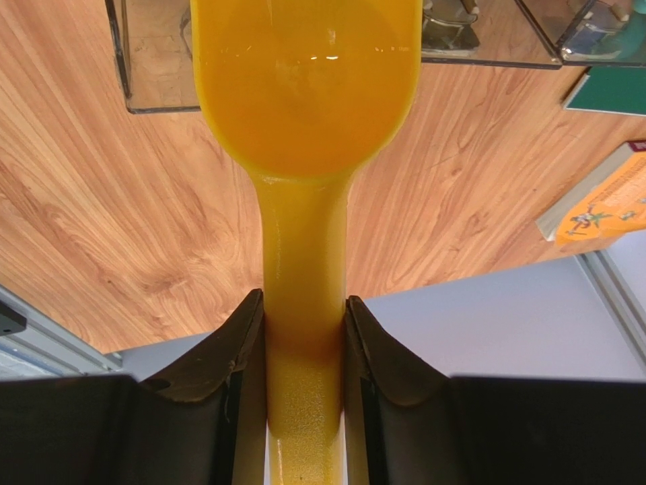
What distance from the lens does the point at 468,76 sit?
262 millimetres

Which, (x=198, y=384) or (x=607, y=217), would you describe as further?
(x=607, y=217)

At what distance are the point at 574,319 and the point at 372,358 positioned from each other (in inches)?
27.43

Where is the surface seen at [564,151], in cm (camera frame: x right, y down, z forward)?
(20.4, -7.6, 37.0)

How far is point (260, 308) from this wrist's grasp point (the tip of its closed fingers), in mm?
38

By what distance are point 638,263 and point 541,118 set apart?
17.75 inches

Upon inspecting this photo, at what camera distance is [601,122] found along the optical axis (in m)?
0.35

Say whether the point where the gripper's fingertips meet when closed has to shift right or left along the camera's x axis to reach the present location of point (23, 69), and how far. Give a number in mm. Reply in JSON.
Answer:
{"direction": "left", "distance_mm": 128}

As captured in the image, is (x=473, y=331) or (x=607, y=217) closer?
(x=607, y=217)

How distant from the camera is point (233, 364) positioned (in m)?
0.08

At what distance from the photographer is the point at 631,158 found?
379 millimetres

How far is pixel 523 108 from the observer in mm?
303

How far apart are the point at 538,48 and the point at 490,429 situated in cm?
18.2

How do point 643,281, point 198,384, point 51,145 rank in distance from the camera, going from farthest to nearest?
point 643,281
point 51,145
point 198,384

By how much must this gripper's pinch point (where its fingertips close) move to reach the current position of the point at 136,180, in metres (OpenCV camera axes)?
(-0.112, -0.056, 0.119)

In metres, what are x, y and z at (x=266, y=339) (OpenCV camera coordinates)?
(-0.014, 0.024, 0.108)

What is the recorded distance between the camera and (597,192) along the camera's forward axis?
1.378ft

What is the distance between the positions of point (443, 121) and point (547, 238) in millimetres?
251

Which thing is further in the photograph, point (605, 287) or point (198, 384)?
point (605, 287)

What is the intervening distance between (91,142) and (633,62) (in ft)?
0.87

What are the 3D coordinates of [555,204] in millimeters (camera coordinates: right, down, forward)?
(242, -40, 458)

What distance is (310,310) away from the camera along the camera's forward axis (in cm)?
11.3

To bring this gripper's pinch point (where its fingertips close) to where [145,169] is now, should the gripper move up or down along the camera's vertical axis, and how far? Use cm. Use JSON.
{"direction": "up", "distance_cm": 6.1}

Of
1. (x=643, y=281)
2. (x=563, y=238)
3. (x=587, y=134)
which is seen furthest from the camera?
(x=643, y=281)

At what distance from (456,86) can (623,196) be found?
28.6 cm

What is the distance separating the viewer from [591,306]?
26.52 inches

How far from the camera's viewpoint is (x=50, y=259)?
31.9 centimetres
